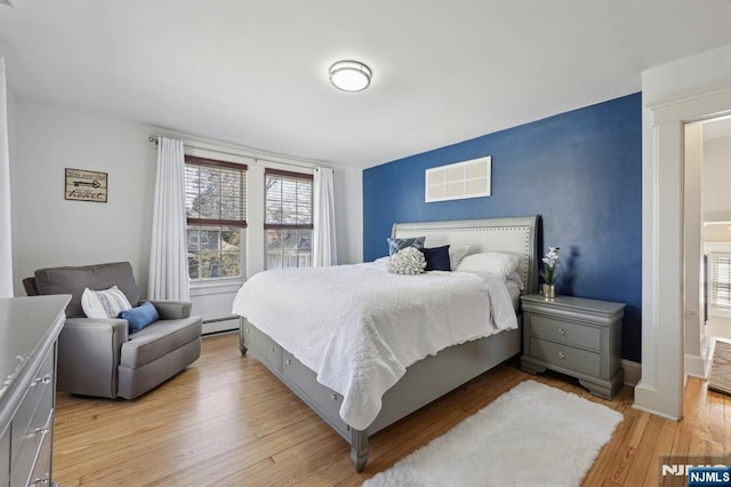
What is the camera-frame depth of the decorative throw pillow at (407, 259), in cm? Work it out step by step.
Edge pixels: (387, 263), (426, 263)
Real span parallel to the image plane ≈ 39.3 cm
Span in pixels = 426 - 387 = 39 px
Focal length ≈ 290 px
Depth = focal length · real span / span in pixels = 290 · 39.3 / 39 = 292.2 cm
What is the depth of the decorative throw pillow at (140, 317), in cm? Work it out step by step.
Edge pixels: (119, 318), (153, 304)
Real span parallel to the image plane ≈ 32.5 cm
Span in pixels = √((153 - 119)² + (318 - 304)²) = 37 px
Depth = focal length · real span / span in pixels = 290 · 32.5 / 37 = 254.7 cm
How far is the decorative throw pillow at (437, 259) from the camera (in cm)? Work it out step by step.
Edge pixels: (419, 250), (449, 250)
Real span parallel to the image plane ≈ 31.3 cm
Span in pixels = 449 - 419 = 30 px
Depth = focal length · real span / span in pixels = 290 · 31.3 / 30 = 302.6 cm
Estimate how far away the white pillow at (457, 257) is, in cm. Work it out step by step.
Edge pixels: (452, 246), (452, 270)
Real span parallel to the image plane ≈ 28.3 cm
Span in pixels = 270 - 246 = 24 px
Depth = focal length · real span / span in pixels = 290 · 28.3 / 24 = 342.0 cm
